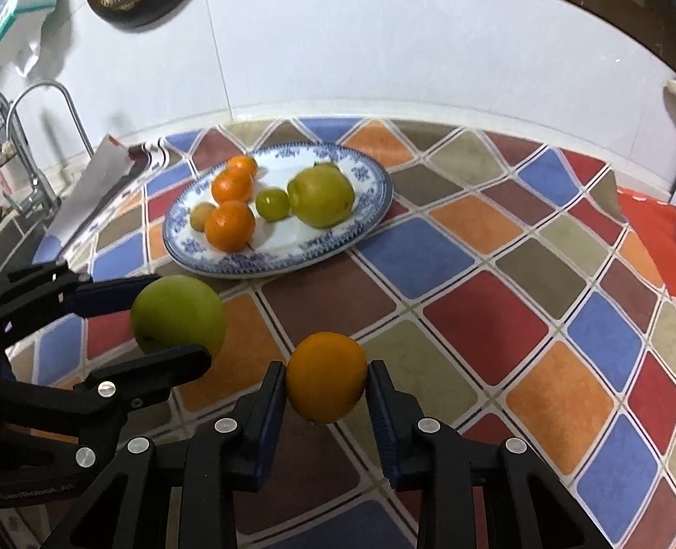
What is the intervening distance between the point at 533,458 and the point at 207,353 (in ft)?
0.40

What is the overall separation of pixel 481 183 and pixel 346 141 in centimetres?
16.2

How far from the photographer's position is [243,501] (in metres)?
0.11

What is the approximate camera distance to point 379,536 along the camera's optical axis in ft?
0.32

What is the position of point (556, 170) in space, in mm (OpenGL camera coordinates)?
(268, 130, -279)

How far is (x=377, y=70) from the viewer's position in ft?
0.97

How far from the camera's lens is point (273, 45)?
0.28 metres

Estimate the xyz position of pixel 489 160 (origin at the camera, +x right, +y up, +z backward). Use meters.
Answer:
(0.177, 0.134, -0.300)

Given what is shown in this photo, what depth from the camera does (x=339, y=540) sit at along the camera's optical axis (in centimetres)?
9.8

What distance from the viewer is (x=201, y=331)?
0.12 metres

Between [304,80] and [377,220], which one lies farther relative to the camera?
[304,80]

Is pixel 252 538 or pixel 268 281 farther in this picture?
pixel 268 281

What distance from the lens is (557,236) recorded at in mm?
229

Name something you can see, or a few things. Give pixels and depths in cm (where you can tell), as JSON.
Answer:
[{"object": "checkered cloth", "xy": [482, 314], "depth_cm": 18.0}, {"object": "sink tap", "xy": [36, 183]}, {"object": "apple", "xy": [177, 315], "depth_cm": 11.6}]

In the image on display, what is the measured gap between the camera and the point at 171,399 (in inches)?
5.89

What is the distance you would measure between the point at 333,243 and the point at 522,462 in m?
0.18

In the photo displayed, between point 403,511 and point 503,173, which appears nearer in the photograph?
point 403,511
